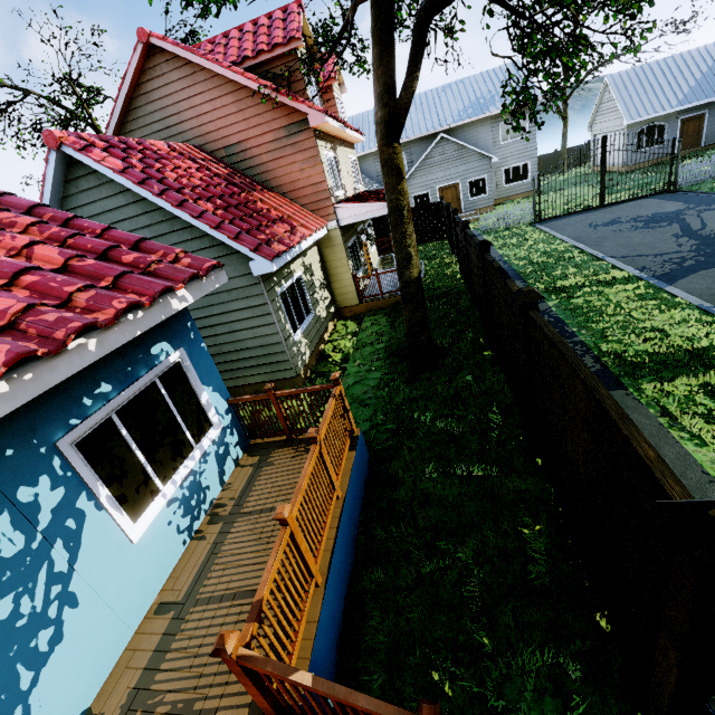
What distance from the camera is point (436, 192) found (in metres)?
26.3

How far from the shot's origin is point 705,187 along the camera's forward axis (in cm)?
1756

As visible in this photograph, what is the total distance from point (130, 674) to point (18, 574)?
1.45m

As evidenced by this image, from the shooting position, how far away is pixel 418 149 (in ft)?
91.2

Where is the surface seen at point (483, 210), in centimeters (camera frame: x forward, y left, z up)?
(2645, -930, 1087)

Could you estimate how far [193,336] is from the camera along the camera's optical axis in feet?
17.4

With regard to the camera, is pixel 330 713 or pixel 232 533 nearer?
pixel 330 713

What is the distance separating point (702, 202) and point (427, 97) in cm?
2209

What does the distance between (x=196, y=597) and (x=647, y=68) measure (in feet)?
129

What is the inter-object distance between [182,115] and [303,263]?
241 inches

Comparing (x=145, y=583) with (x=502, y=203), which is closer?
(x=145, y=583)

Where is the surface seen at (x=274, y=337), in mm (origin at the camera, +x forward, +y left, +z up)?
(8703, 2026, 476)

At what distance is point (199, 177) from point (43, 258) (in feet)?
21.3

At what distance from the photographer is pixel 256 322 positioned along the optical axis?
8.57 metres

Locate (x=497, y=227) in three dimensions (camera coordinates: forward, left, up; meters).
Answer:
(20.89, -8.19, 7.61)

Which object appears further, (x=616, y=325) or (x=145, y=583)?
(x=616, y=325)

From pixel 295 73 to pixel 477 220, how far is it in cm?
1767

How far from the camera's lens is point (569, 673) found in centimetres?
321

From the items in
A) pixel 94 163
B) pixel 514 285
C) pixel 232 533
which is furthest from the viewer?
pixel 94 163

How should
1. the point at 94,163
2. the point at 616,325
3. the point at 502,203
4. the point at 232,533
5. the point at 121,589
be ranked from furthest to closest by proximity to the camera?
the point at 502,203
the point at 616,325
the point at 94,163
the point at 232,533
the point at 121,589

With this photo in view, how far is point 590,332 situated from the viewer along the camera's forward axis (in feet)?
27.4

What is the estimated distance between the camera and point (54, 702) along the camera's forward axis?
2.95 meters

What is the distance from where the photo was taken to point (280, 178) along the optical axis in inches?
459
